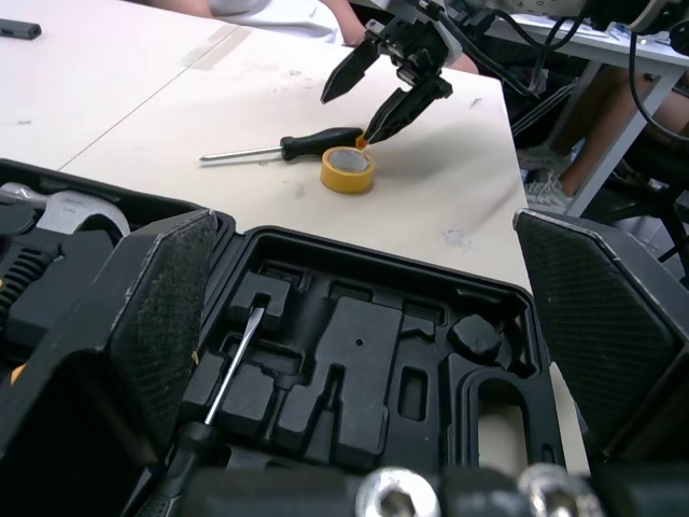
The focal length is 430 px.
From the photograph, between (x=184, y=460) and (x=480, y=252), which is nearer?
(x=184, y=460)

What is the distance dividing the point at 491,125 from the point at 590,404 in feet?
1.644

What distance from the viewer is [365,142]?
0.406 metres

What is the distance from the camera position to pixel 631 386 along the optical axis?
63 mm

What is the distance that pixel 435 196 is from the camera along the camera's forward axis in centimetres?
39.1

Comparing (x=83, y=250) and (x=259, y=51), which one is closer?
(x=83, y=250)

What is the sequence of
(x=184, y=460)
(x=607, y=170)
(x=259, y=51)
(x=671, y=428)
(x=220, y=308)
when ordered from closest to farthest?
(x=671, y=428) < (x=184, y=460) < (x=220, y=308) < (x=259, y=51) < (x=607, y=170)

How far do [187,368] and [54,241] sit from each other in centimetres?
21.6

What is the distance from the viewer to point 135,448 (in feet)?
0.219

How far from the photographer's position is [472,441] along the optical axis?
0.643 feet

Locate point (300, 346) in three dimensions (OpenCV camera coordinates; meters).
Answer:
(-0.025, 0.050, 0.238)

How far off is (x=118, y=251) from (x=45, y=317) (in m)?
0.180

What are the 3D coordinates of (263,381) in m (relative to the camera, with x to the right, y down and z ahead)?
(-0.039, 0.060, 0.204)

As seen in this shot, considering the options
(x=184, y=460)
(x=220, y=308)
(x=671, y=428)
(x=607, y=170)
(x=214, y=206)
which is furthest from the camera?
(x=607, y=170)

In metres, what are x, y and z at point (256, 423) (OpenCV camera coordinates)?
(-0.040, 0.075, 0.190)

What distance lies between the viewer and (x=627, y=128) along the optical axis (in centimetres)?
109.2

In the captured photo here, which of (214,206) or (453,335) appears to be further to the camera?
(214,206)

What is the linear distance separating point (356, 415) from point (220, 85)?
0.431 metres

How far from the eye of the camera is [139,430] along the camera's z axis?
0.214 feet

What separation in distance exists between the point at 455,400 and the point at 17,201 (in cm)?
28.8

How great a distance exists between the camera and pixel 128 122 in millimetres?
414

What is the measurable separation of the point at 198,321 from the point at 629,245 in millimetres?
83

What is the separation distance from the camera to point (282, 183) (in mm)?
374
